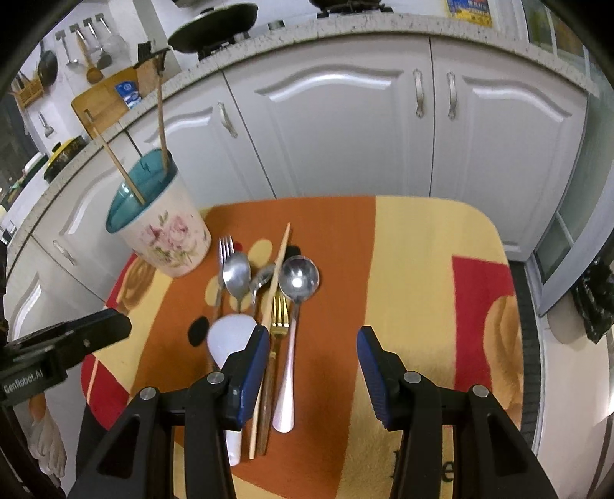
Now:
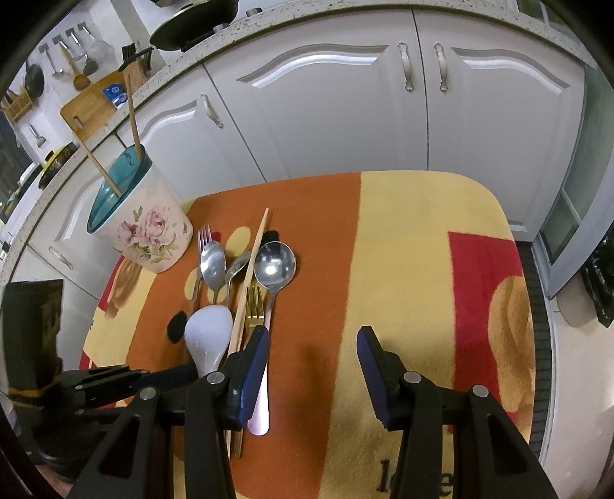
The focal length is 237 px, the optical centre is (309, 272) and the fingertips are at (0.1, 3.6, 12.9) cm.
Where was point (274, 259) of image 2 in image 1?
[300, 272]
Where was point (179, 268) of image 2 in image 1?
[198, 274]
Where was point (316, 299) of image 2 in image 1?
[337, 312]
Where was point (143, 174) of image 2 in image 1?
[169, 181]
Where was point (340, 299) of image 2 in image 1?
[359, 313]
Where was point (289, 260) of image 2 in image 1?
[314, 274]
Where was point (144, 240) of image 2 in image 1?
[166, 245]
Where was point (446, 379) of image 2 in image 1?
[447, 383]
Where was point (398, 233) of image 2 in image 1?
[409, 255]
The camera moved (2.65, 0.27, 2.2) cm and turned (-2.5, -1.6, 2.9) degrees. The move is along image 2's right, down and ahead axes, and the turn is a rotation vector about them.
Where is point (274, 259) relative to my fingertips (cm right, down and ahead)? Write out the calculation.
In image 1: (300, 272)
Lens distortion: small
Without the rotation = (300, 272) rotated by (2.5, 1.6, -2.9) degrees = (306, 262)
Shift in x = 306 - 274 = 32 px
Pixels from centre = 306 - 309 = -3 px
Depth = (focal length × move right - pixels from centre × move ahead) / shift = (237 × 2.65 - (-3) × 2.2) / 32 = (628.05 - (-6.6)) / 32 = 634.65 / 32 = 19.8 cm
Right of the camera = (x - centre x) × depth / focal length = (274 - 309) × 19.8 / 237 = -2.9 cm
Down from the camera = (y - centre y) × depth / focal length = (259 - 272) × 19.8 / 237 = -1.1 cm
Offset = (right, down, depth) - fingertips = (-2.9, -1.1, 19.8) - (0.1, 3.6, 12.9) = (-3.0, -4.7, 6.9) cm
Between the fingers? no
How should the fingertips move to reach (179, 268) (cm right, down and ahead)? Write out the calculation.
In image 1: (198, 274)
Lens distortion: too large to triangulate
Depth by eye ≈ 26.4 cm
Right of the camera ≈ -16.2 cm
Down from the camera ≈ -0.5 cm
Offset = (right, down, depth) - fingertips = (-16.2, -0.5, 26.4) - (0.1, 3.6, 12.9) = (-16.3, -4.1, 13.5) cm
Between the fingers? no
